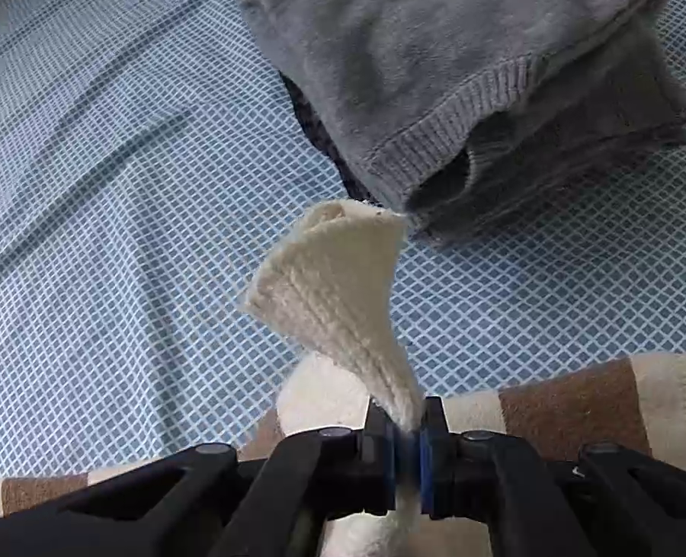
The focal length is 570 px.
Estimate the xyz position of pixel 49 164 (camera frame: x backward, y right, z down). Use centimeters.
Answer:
(-43.5, -25.5, -9.3)

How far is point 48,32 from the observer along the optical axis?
1.817 ft

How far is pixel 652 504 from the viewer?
0.224ft

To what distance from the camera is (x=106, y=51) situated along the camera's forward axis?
0.499 meters

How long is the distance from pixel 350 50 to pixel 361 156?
0.058 meters

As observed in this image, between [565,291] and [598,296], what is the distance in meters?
0.019

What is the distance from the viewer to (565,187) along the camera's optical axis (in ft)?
1.056

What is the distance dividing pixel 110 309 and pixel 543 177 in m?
0.279

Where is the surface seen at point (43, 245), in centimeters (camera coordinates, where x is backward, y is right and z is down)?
(-39.2, -23.1, -2.2)

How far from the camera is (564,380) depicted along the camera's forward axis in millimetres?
257

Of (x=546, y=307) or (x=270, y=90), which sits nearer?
(x=546, y=307)

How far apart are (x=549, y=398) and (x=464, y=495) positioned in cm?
17.4

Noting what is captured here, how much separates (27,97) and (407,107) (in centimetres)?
44.4

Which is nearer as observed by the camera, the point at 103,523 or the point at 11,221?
the point at 103,523

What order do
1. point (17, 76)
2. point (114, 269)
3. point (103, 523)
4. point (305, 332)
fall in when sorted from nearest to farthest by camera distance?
point (103, 523), point (305, 332), point (114, 269), point (17, 76)

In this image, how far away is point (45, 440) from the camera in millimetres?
317

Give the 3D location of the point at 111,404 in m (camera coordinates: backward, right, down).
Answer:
(-0.318, -0.141, 0.076)

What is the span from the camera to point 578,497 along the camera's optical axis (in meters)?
0.081

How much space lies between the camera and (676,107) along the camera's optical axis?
29.1 cm

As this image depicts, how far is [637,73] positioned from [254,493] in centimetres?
31.2

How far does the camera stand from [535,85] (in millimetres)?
252

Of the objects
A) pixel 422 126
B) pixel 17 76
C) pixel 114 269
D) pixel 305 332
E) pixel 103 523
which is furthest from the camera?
pixel 17 76

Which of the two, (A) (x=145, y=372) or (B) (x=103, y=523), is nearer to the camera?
(B) (x=103, y=523)
